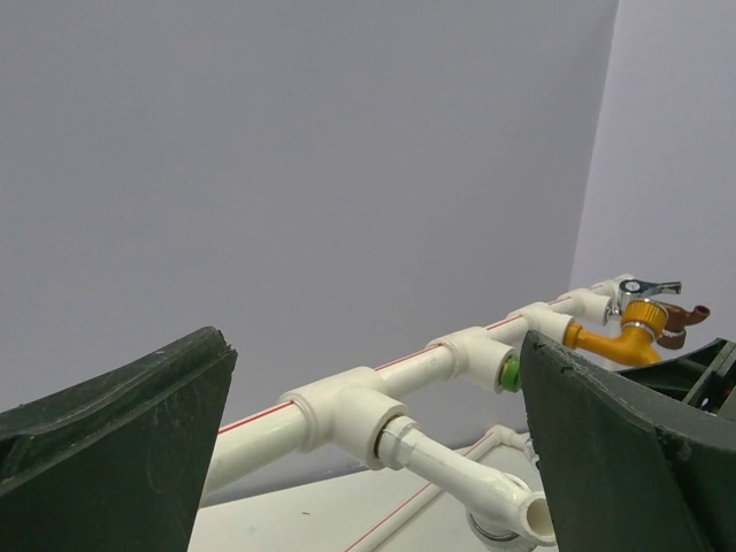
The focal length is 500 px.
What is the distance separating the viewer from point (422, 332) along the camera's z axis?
35.09 inches

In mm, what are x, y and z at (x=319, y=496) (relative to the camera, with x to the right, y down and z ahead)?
(-79, 357, 806)

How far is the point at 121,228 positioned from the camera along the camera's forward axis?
2.091 ft

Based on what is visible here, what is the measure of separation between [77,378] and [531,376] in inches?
26.90

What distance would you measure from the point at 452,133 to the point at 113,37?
49.3 centimetres

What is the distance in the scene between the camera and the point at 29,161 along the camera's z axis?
58.2cm

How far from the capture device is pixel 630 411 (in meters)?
0.08

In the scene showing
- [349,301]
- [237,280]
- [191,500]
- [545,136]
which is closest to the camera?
[191,500]

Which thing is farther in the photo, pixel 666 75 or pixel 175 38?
pixel 666 75

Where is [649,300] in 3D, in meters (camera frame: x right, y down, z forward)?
(0.268, 0.024, 0.462)

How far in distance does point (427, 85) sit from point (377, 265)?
29.2 centimetres

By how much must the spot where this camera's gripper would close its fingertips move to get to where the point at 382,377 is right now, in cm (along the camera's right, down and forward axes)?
(0.8, 4.5, 16.0)

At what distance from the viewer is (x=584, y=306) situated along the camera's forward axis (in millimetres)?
592

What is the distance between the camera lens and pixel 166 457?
0.11 m

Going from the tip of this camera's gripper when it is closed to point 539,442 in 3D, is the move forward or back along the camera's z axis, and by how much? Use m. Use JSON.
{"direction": "back", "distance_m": 0.024}

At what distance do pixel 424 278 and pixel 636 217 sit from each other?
43.1cm

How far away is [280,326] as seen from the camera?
0.77 m

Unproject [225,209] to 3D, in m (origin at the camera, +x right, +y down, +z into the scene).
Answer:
(-0.192, -0.090, 0.686)

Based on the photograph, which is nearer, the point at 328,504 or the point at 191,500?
the point at 191,500

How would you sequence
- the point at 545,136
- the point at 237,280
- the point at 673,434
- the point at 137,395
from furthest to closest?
the point at 545,136 > the point at 237,280 > the point at 137,395 > the point at 673,434

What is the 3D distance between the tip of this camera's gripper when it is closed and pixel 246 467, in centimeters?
11.6

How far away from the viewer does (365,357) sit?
847 millimetres

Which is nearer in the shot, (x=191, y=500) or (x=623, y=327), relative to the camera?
(x=191, y=500)

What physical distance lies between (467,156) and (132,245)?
0.53 m

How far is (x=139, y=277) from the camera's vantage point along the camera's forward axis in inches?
26.06

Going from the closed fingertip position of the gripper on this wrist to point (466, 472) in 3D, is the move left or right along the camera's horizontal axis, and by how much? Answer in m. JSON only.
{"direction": "right", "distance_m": 0.044}

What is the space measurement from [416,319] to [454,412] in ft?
0.76
